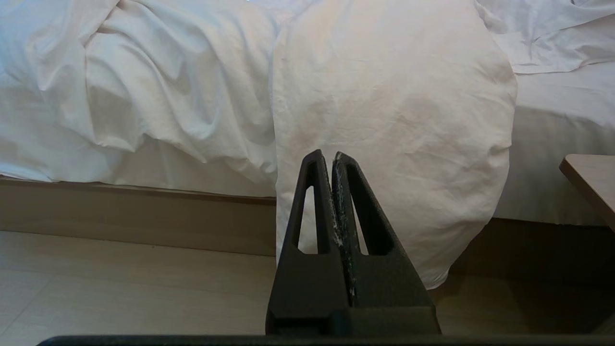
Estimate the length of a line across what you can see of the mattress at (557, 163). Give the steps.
Physical size ≈ 28.6 cm
Edges: (548, 222), (573, 70)
Apparent size = √((573 - 548)² + (222 - 70)²) = 154 px
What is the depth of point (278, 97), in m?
0.42
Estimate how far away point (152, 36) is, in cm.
50.5
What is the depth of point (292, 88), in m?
0.41
